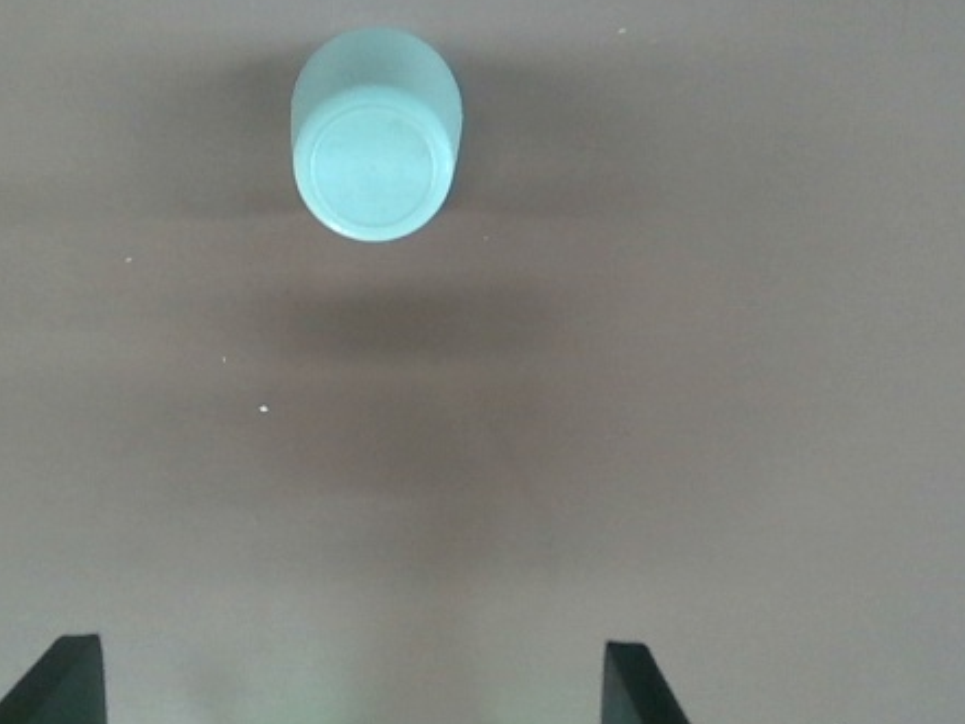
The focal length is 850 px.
- Seen from my wrist camera, is the light blue cup above or below my line, and how far?
1) up: 128mm 2) down: 128mm
- 1)
- How far forward is the light blue cup, measured from the fingertips along where the gripper points?
1) 140mm 2) 38mm 3) 20mm 4) 73mm
- 1)
